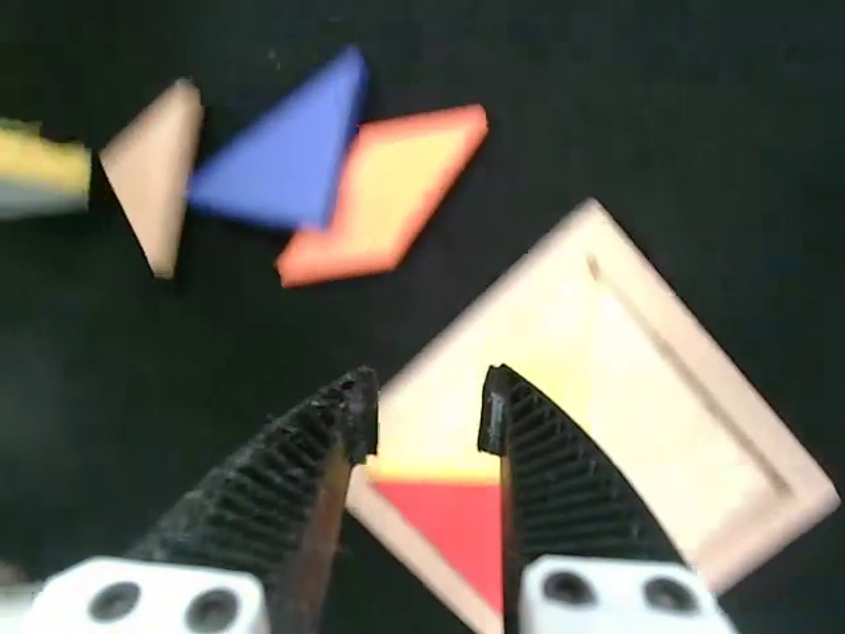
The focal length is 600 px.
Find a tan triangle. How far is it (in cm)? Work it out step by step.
Location: (153, 165)
Edge pixels: (102, 165), (188, 181)
Span in the image = √((188 - 102)² + (181 - 165)²) = 87 px
Actual span ≈ 2.6 cm
Depth = focal length × actual span / span in the image = 600 × 2.6 / 87 = 17.9 cm
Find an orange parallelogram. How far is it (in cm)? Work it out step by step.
Location: (384, 198)
Edge pixels: (320, 282), (438, 110)
Span in the image = √((438 - 320)² + (282 - 110)²) = 209 px
Actual span ≈ 6.4 cm
Depth = focal length × actual span / span in the image = 600 × 6.4 / 209 = 18.4 cm
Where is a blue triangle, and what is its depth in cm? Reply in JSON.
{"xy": [285, 152], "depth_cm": 17.6}
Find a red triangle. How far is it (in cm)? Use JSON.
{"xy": [454, 523], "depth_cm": 20.6}
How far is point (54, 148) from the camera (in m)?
0.183
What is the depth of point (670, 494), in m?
0.204
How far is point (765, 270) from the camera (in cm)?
18.9
